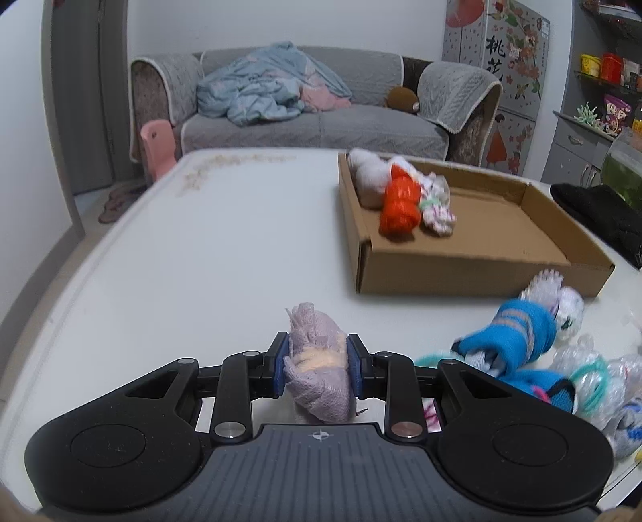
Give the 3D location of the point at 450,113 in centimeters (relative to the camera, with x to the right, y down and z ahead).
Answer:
(57.0, -69.7, 109.3)

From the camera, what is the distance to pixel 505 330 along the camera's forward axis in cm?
16.2

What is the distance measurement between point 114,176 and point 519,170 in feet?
8.74

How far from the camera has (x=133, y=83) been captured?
2.892 feet

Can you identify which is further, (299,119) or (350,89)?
(350,89)

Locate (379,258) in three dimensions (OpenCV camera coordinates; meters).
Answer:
(0.045, -0.011, 0.223)

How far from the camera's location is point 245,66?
1.20 m

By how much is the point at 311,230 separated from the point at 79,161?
2092 mm

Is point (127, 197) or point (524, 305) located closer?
point (524, 305)

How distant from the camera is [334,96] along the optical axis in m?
1.40

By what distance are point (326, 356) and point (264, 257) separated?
6.59 inches

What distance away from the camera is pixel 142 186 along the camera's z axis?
156.5 cm

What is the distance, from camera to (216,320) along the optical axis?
0.22m

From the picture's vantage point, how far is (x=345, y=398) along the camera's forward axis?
0.12 m

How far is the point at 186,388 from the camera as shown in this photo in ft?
0.26

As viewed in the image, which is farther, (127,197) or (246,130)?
(127,197)

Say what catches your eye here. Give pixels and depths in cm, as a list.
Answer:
- shallow cardboard box [461, 277]: 23.4 cm
- pink chair [158, 146]: 93.4 cm
- white table [200, 249]: 28.9 cm

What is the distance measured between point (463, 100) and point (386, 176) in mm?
1107
